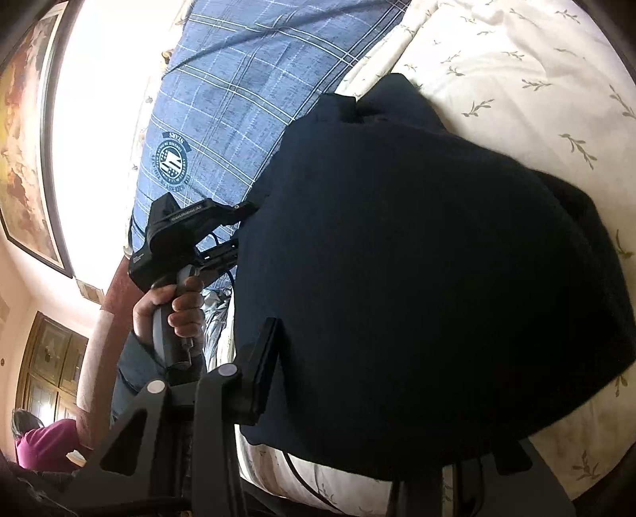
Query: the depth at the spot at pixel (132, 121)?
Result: 0.610 m
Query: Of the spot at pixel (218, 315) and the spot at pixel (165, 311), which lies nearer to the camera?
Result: the spot at pixel (165, 311)
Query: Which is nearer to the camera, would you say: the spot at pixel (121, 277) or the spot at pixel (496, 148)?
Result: the spot at pixel (496, 148)
